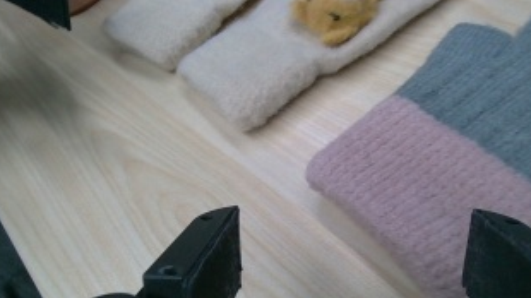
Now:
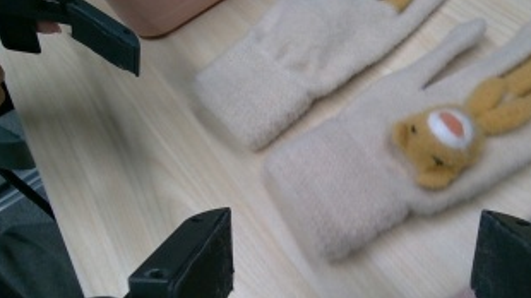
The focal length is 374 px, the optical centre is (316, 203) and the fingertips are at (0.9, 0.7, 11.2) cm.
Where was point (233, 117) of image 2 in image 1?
[145, 39]
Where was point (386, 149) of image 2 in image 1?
[290, 29]
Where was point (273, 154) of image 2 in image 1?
[185, 58]
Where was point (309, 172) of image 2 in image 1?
[219, 60]
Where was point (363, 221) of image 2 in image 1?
[273, 80]
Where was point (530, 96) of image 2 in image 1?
out of view
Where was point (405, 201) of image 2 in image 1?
[311, 58]
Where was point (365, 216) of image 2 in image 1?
[274, 75]
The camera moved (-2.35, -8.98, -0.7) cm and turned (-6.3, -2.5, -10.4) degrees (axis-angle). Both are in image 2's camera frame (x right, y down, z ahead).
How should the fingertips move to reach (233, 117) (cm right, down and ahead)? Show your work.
In image 1: (145, 39)
Lens distortion: small
Corrected for the turn = (145, 39) rotated by (6.3, 2.5, 10.4) degrees = (192, -38)
Parallax in y = -38 - 117 = -155 px
Pixels from centre = -38 - 203 = -241 px
Depth = (focal length * move down - pixels from centre * move ahead) / parallax = (374 * (-8.98) - (-241) * (-0.7)) / (-155) = (-3358.52 - 168.7) / (-155) = -3527.22 / (-155) = 22.8 cm
Right of the camera = (x - centre x) * depth / focal length = (233 - 316) * 22.8 / 374 = -5.1 cm
Down from the camera = (y - centre y) * depth / focal length = (117 - 203) * 22.8 / 374 = -5.2 cm
From the fingertips = (right, down, depth) - fingertips = (-5.1, -5.2, 22.8) - (0.9, 0.7, 11.2) = (-6.0, -5.9, 11.6) cm
Between the fingers? no
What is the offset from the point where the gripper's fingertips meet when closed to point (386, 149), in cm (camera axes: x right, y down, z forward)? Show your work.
In image 1: (290, 29)
Lens distortion: small
Corrected for the turn = (290, 29) rotated by (6.3, 2.5, 10.4) degrees = (343, -24)
Parallax in y = -24 - 149 = -173 px
Pixels from centre = -24 - 203 = -227 px
Depth = (focal length * move down - pixels from centre * move ahead) / parallax = (374 * (-8.98) - (-227) * (-0.7)) / (-173) = (-3358.52 - 158.9) / (-173) = -3517.42 / (-173) = 20.3 cm
Right of the camera = (x - centre x) * depth / focal length = (386 - 316) * 20.3 / 374 = 3.8 cm
Down from the camera = (y - centre y) * depth / focal length = (149 - 203) * 20.3 / 374 = -2.9 cm
From the fingertips = (right, down, depth) - fingertips = (3.8, -2.9, 20.3) - (0.9, 0.7, 11.2) = (2.9, -3.6, 9.1) cm
Between the fingers? no
